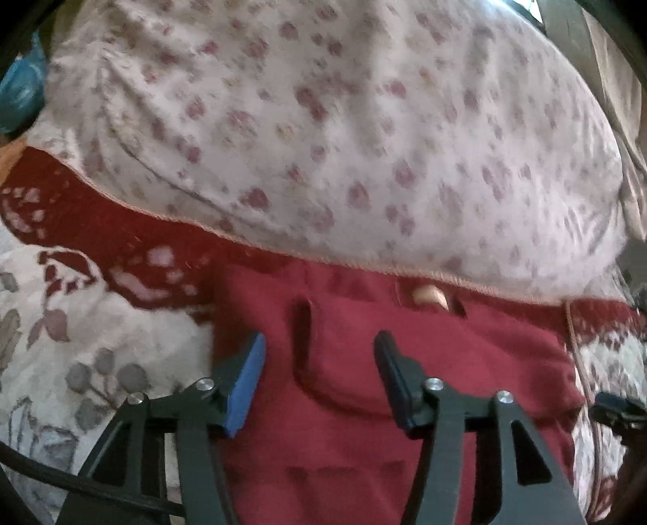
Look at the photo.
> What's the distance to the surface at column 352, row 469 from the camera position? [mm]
Estimated at 111mm.
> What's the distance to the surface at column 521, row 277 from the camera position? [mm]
Estimated at 308mm.
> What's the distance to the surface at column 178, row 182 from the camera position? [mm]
Estimated at 251mm.
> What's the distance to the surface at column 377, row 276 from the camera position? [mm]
Estimated at 256mm.
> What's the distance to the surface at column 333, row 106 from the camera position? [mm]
Estimated at 235mm.
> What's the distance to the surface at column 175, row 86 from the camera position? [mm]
Estimated at 217mm.
